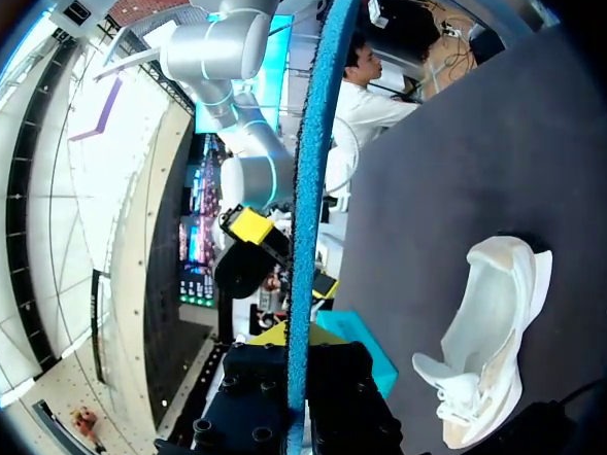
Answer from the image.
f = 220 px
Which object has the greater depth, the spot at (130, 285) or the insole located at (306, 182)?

spot at (130, 285)

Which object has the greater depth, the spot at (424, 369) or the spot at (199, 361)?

spot at (199, 361)

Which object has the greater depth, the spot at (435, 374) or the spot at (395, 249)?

spot at (395, 249)

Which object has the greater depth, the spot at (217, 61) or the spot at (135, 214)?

spot at (135, 214)

